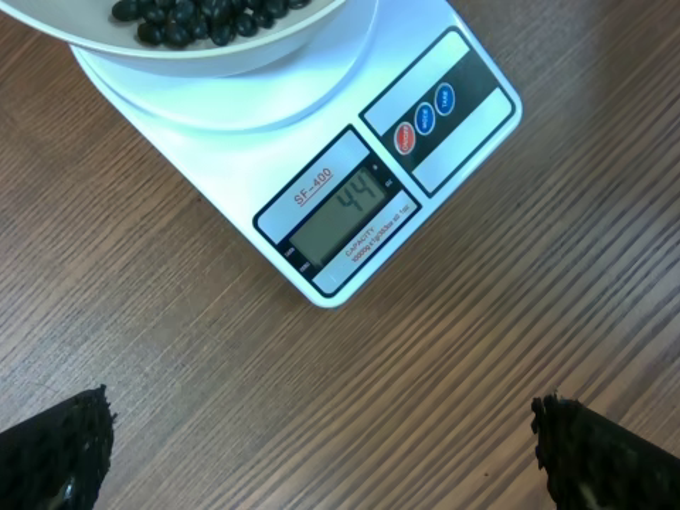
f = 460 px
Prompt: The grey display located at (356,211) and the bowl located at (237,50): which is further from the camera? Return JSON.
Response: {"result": "grey display"}

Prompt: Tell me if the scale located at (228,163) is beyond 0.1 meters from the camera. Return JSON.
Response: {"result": true}

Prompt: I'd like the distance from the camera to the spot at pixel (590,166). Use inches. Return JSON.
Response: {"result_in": 10}

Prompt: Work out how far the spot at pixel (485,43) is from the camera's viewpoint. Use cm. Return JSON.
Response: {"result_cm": 25}

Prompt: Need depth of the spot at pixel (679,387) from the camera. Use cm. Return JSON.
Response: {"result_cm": 28}

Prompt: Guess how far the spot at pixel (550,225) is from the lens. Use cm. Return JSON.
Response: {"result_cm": 26}

